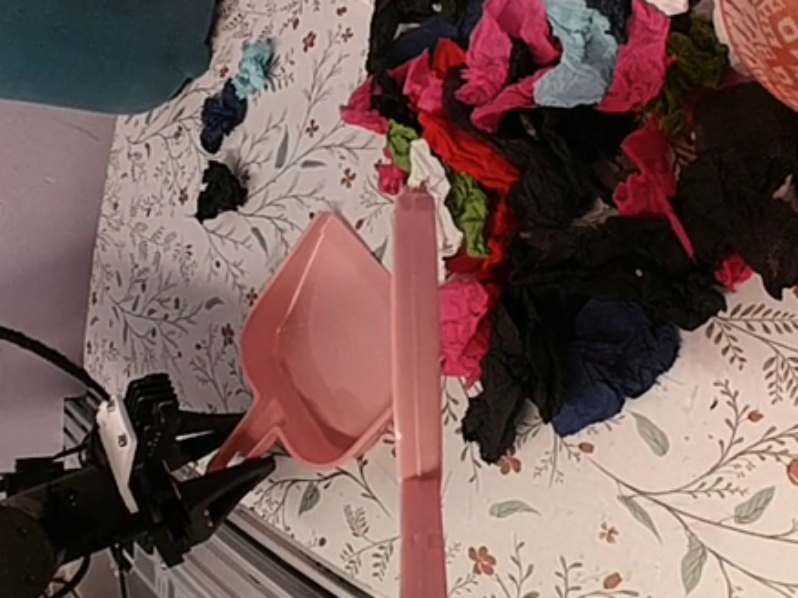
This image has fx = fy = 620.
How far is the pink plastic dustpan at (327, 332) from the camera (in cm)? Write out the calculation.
Real span ≈ 15.7 cm
Edge pixels: (296, 458), (353, 230)
Span in pixels = √((353 − 296)² + (458 − 230)²) = 235 px
Distance from the camera = focal length × real span / span in pixels = 620 × 15.7 / 235 = 41.4 cm
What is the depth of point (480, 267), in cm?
31.0
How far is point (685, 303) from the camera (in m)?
0.26
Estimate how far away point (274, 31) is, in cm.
49.0
